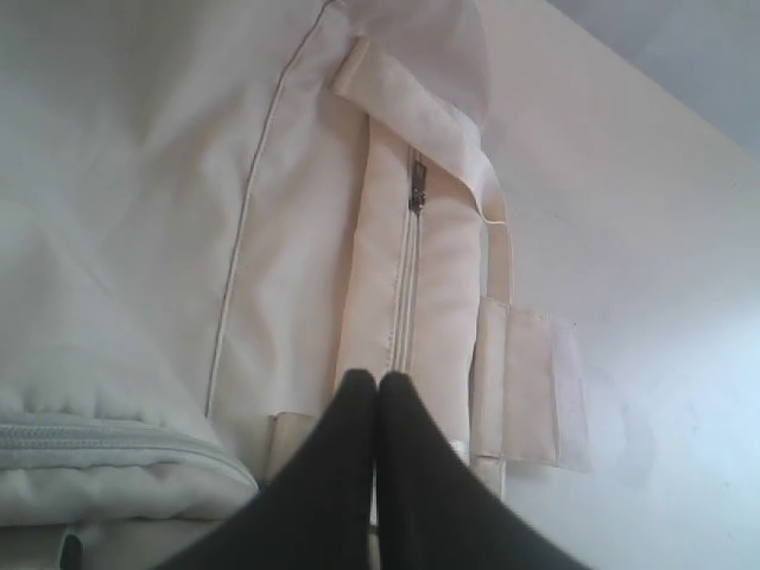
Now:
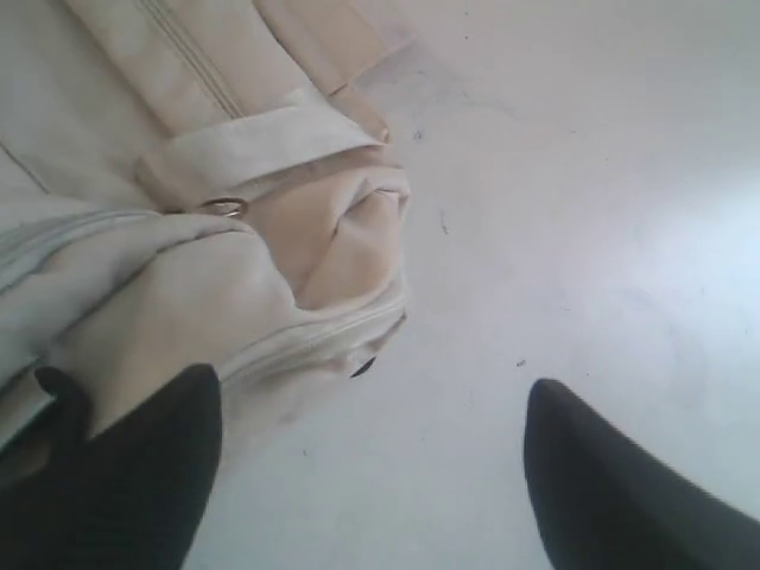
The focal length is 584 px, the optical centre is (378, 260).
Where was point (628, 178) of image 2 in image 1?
[602, 264]
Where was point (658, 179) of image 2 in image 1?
[628, 271]
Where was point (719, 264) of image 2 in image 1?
[674, 355]
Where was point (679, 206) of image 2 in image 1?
[644, 297]
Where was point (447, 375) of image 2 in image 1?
hidden
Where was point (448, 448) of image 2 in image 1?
hidden
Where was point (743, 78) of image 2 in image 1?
[717, 207]
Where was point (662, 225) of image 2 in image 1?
[626, 309]
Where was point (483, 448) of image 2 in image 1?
hidden
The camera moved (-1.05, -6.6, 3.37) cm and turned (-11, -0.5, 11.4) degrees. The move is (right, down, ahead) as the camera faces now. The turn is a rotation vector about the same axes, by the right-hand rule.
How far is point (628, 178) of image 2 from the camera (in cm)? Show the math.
Same point in image 1: (602, 264)
Lens distortion: small
With the camera's turn undone = (602, 264) rotated by (11, 0.5, -11.4) degrees = (598, 105)
Parallax in y = 105 − 178 = -73 px
Pixels from centre = 105 − 260 = -155 px
Depth = (focal length × move down − pixels from centre × move ahead) ÷ parallax = (584 × (-6.6) − (-155) × 3.37) ÷ (-73) = (-3854.4 − (-522.35)) ÷ (-73) = -3332.05 ÷ (-73) = 45.6 cm
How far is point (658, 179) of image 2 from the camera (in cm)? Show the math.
Same point in image 1: (628, 271)
Lens distortion: small
With the camera's turn undone = (628, 271) rotated by (11, 0.5, -11.4) degrees = (626, 106)
Parallax in y = 106 − 179 = -73 px
Pixels from centre = 106 − 260 = -154 px
Depth = (focal length × move down − pixels from centre × move ahead) ÷ parallax = (584 × (-6.6) − (-154) × 3.37) ÷ (-73) = (-3854.4 − (-518.98)) ÷ (-73) = -3335.42 ÷ (-73) = 45.7 cm
